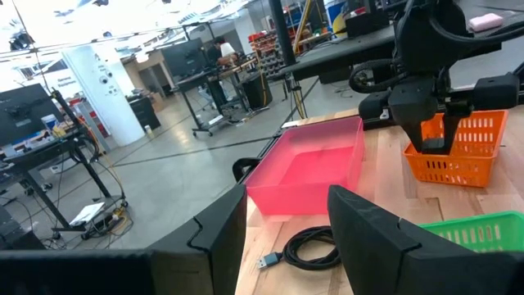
How far apart sideways are the gripper tips and the orange bin located at 461,168, and in what direction?

right by 10.3 inches

The orange bin located at 461,168: still ahead of the fingertips after they advance 5 inches in the direction they face?

yes

